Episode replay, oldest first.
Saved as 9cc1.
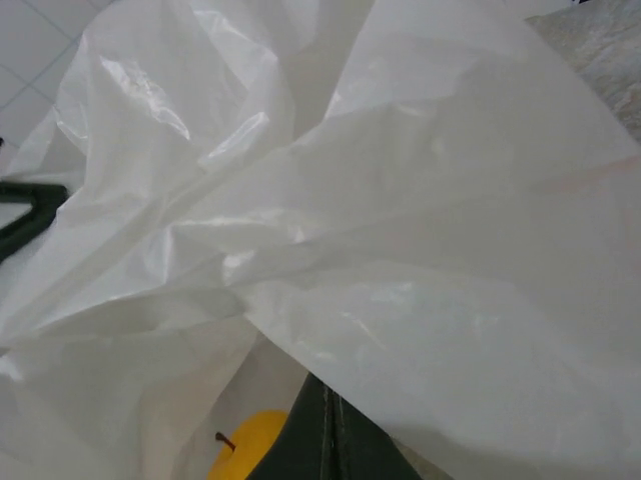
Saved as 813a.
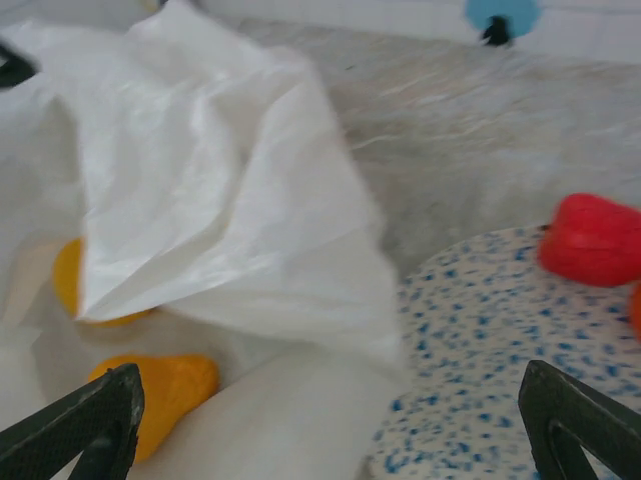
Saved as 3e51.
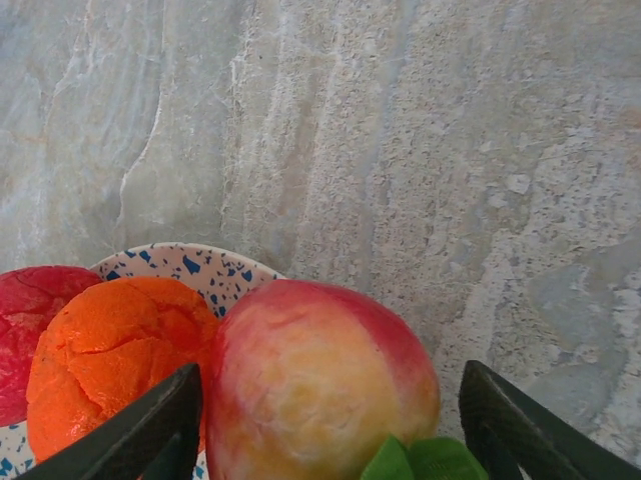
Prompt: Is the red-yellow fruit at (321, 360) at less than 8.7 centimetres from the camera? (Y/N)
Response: Y

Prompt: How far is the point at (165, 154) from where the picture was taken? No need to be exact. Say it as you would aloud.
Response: eighteen centimetres

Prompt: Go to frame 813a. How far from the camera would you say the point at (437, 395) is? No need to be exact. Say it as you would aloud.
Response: twenty-five centimetres

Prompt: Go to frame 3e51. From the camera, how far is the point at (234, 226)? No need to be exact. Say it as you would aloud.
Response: sixteen centimetres

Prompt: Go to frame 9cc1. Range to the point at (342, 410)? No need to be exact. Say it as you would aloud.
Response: seven centimetres

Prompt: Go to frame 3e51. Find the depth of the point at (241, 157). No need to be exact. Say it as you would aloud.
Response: sixteen centimetres

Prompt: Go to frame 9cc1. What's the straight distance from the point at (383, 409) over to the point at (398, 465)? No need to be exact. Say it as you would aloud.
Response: seven centimetres

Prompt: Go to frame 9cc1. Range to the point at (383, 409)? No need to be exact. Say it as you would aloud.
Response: twelve centimetres

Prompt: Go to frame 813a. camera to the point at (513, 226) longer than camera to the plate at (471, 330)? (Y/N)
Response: Y

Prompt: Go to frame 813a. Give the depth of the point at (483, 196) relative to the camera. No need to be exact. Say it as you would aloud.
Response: thirty-four centimetres

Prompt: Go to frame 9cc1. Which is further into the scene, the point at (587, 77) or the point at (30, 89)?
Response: the point at (30, 89)

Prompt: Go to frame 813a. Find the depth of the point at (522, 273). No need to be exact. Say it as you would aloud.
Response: twenty-eight centimetres

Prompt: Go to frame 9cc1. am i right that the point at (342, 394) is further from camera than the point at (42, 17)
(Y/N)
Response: N

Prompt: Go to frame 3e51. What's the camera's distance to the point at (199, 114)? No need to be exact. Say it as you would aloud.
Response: eighteen centimetres

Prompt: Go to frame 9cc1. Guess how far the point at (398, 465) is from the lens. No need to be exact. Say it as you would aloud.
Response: five centimetres

